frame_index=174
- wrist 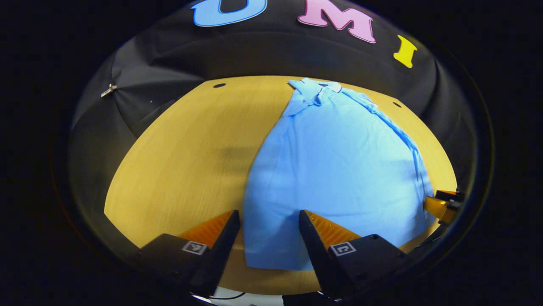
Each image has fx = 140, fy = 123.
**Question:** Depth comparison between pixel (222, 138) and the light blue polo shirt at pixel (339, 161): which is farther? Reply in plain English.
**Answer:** When pixel (222, 138) and the light blue polo shirt at pixel (339, 161) are compared by camera distance, the farther is pixel (222, 138).

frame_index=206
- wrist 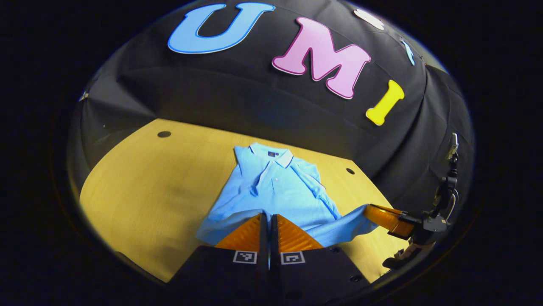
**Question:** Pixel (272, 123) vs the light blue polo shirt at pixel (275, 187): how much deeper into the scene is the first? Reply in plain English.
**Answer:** From the viewpoint, pixel (272, 123) is farther than the light blue polo shirt at pixel (275, 187) by approximately 15.8 cm.

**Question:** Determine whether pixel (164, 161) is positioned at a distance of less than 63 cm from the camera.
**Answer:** Yes.

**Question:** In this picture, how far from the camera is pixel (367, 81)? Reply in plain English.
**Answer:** Relative to the camera, pixel (367, 81) sits at a depth of 37.0 cm.

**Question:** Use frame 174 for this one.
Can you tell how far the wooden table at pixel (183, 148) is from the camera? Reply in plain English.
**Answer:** The scene depth at the wooden table at pixel (183, 148) is 20.9 cm.

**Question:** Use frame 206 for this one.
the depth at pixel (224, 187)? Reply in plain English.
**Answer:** Relative to the camera, pixel (224, 187) sits at a depth of 29.0 cm.

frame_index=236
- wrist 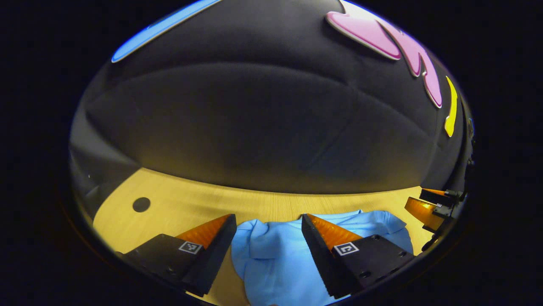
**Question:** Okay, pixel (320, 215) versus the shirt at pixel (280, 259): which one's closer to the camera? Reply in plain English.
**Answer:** Of pixel (320, 215) and the shirt at pixel (280, 259), the shallower in depth is the shirt at pixel (280, 259).

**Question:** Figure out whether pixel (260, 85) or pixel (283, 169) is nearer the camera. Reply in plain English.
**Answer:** In the depth comparison of pixel (283, 169) and pixel (260, 85), the closer one is pixel (260, 85).

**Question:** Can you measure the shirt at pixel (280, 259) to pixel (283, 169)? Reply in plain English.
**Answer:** As the crow flies, the shirt at pixel (280, 259) to pixel (283, 169) is 16.1 cm.

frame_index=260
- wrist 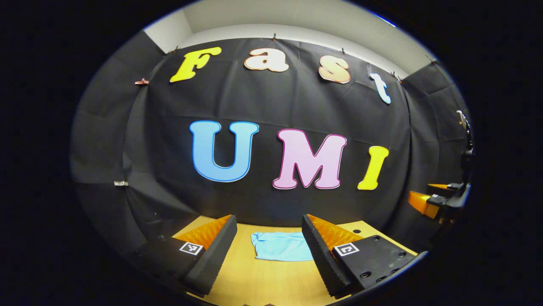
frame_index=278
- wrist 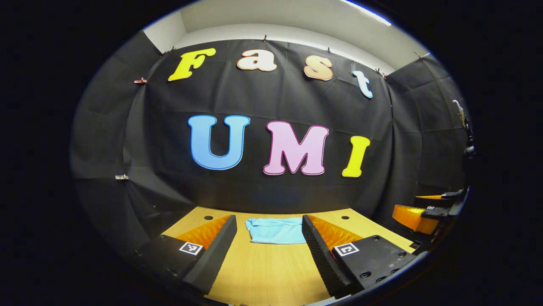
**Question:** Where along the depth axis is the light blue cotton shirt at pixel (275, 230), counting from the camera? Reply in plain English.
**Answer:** Seen from the camera, the light blue cotton shirt at pixel (275, 230) lies at a depth of 60.2 cm.

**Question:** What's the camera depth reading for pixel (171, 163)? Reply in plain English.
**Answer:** The camera's distance to pixel (171, 163) comes out to 61.8 cm.

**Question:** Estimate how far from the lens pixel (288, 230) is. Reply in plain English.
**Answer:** Pixel (288, 230) lies at roughly 60.4 cm from the camera.

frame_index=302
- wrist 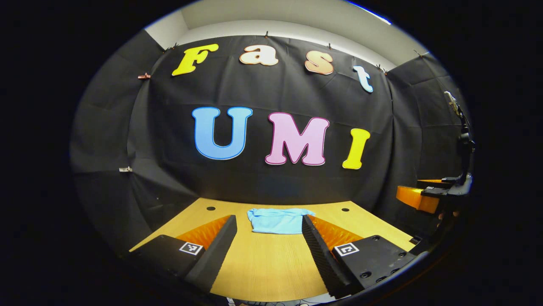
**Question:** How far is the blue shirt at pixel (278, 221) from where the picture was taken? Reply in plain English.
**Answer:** Along the camera's viewing axis, the blue shirt at pixel (278, 221) is 63.5 cm out.

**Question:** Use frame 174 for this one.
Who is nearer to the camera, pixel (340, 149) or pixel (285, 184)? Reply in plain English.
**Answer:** Of pixel (340, 149) and pixel (285, 184), the lower depth value goes to pixel (285, 184).

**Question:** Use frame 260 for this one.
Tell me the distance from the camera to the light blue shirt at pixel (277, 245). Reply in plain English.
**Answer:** The distance between the lens and the light blue shirt at pixel (277, 245) is 53.2 cm.

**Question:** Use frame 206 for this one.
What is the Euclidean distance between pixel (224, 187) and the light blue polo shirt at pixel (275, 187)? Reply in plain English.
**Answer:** The estimated distance from the light blue polo shirt at pixel (275, 187) to pixel (224, 187) is 13.0 cm.

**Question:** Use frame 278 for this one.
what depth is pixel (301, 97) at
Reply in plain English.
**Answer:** In camera coordinates, pixel (301, 97) has a depth of 68.7 cm.

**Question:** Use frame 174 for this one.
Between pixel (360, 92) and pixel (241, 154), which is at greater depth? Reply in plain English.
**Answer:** In terms of distance to the camera, between pixel (360, 92) and pixel (241, 154) the larger belongs to pixel (360, 92).

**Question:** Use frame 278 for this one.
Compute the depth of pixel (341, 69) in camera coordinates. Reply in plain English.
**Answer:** The range from the camera to pixel (341, 69) is 67.3 cm.

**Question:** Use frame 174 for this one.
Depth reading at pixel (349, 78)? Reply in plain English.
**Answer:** The camera sees pixel (349, 78) at a depth of 46.6 cm.

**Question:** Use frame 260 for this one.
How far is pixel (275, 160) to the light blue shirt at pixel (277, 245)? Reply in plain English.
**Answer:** The straight-line distance between pixel (275, 160) and the light blue shirt at pixel (277, 245) is 47.4 cm.

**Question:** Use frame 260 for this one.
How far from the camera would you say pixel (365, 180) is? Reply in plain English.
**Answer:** Relative to the camera, pixel (365, 180) sits at a depth of 62.9 cm.

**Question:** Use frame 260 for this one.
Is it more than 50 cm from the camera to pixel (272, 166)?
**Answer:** Yes.

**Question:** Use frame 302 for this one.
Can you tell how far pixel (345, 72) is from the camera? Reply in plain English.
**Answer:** Pixel (345, 72) sits 66.6 cm from the camera.

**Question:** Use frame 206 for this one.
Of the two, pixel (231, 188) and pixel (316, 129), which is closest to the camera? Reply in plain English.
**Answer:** Measured from the camera, the closer of pixel (231, 188) and pixel (316, 129) is pixel (231, 188).

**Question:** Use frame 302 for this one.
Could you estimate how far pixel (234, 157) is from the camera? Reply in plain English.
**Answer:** The distance between the lens and pixel (234, 157) is 69.8 cm.

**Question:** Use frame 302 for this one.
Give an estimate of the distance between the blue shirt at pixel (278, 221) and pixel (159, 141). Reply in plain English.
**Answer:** The blue shirt at pixel (278, 221) and pixel (159, 141) are 87.0 cm apart.

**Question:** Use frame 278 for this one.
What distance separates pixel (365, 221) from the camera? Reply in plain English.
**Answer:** Pixel (365, 221) has a depth from the camera of 61.8 cm.

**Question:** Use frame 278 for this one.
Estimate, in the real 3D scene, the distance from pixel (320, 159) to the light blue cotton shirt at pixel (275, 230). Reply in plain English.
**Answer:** The segment joining pixel (320, 159) and the light blue cotton shirt at pixel (275, 230) has a length of 49.2 cm.

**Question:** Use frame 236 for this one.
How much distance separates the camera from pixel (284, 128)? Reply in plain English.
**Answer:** In camera coordinates, pixel (284, 128) has a depth of 14.9 cm.

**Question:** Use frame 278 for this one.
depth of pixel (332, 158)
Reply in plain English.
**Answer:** From the look of it, pixel (332, 158) is 73.5 cm from the camera.

